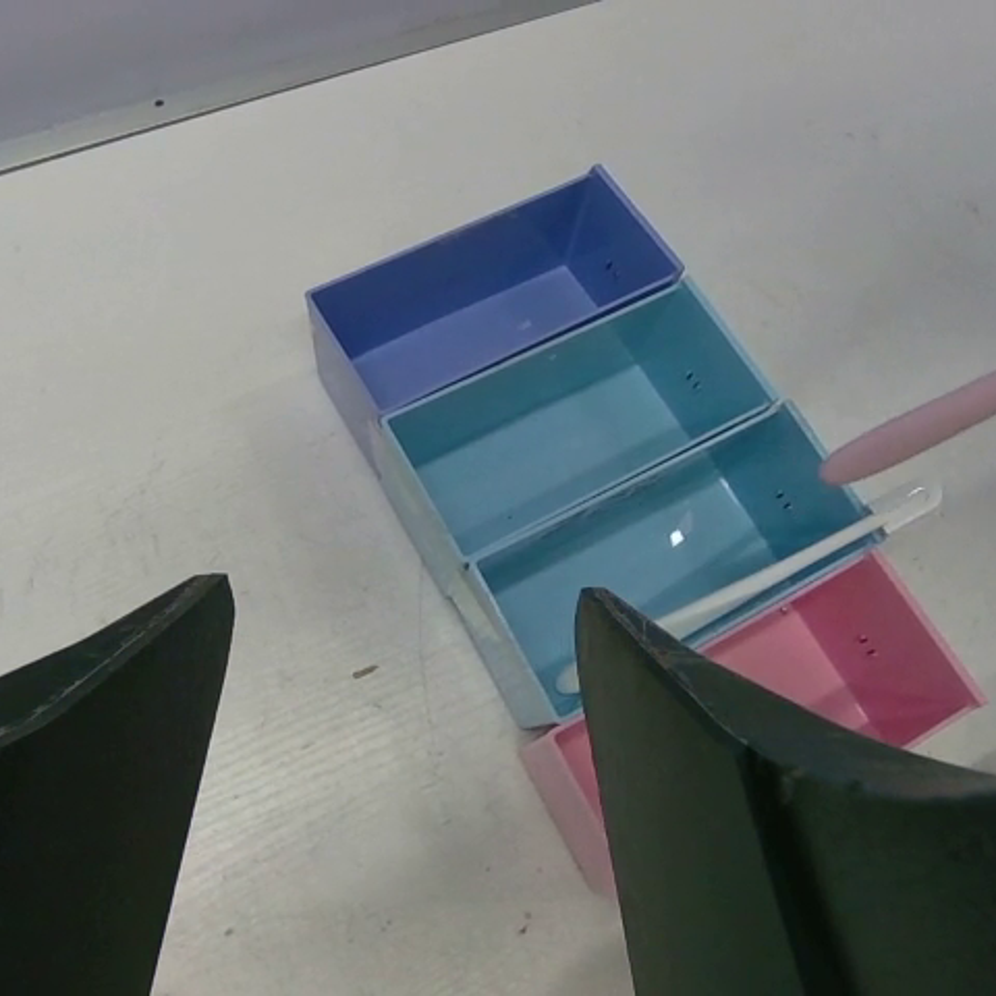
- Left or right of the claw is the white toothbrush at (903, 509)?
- Right.
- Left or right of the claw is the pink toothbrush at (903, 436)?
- Right.
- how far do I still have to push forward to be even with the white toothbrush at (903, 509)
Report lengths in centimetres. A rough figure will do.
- 16 cm.
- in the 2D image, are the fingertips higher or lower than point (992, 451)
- Lower.
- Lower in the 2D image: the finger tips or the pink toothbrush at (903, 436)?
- The finger tips.
